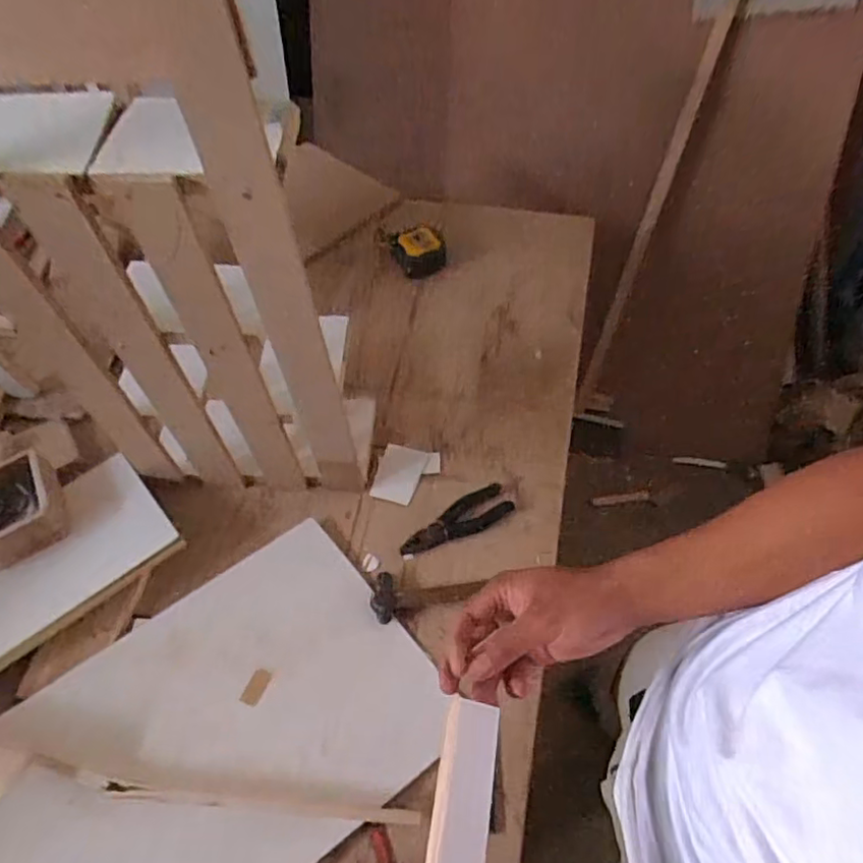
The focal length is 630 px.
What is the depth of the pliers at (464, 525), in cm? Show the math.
Edge pixels: (400, 555), (512, 489)
True size parallel to the image plane ≈ 15.9 cm
Size in the image = √((512 - 400)² + (555 - 489)²) = 130 px
Distance from the camera = focal length × true size / size in the image = 630 × 15.9 / 130 = 77.1 cm
